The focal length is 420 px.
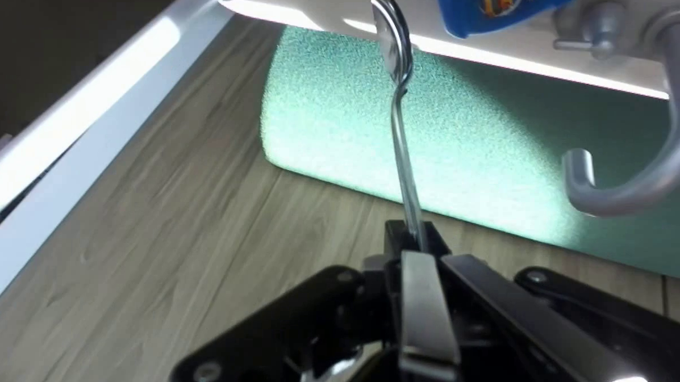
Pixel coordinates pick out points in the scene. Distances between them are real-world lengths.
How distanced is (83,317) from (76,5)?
164.4 cm

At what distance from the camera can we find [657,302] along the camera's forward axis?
662 millimetres

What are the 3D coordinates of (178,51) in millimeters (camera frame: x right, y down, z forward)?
(-399, -345, 1024)

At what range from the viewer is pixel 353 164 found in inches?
28.36

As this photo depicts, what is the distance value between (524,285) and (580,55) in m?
0.31

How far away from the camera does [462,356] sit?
7.8cm

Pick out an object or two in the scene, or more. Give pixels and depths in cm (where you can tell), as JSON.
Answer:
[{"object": "metal spoon", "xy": [401, 138]}, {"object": "curved tap", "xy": [635, 198], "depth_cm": 26.0}]

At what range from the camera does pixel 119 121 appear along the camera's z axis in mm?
901

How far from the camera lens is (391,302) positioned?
4.45 inches

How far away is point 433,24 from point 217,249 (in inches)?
20.90

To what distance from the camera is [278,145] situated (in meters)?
0.75

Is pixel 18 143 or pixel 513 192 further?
pixel 513 192

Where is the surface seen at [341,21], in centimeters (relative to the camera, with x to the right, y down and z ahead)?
(0.1, -16.7, 41.0)

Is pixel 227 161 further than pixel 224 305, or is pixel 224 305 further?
pixel 227 161

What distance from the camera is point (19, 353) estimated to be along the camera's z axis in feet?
2.11

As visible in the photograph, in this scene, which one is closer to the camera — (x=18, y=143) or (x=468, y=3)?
(x=18, y=143)

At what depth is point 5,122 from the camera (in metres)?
2.96

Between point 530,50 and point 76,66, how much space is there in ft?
7.85
